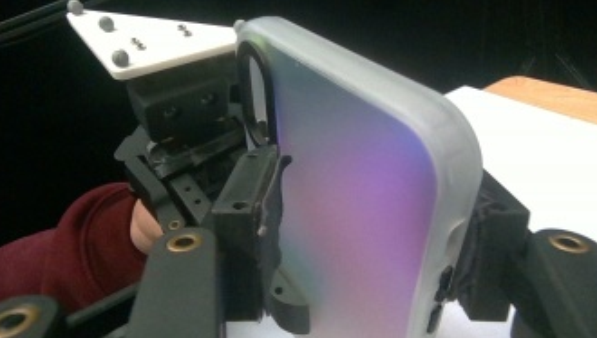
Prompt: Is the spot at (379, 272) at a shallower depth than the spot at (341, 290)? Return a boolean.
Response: true

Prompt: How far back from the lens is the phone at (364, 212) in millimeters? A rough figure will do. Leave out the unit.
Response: 84

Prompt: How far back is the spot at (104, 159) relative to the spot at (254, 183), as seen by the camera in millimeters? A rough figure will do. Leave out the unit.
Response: 1018

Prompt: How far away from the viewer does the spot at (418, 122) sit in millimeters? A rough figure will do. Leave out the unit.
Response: 62

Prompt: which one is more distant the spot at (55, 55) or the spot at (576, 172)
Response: spot at (55, 55)

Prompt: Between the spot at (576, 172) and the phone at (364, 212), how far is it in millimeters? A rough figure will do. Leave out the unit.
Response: 401

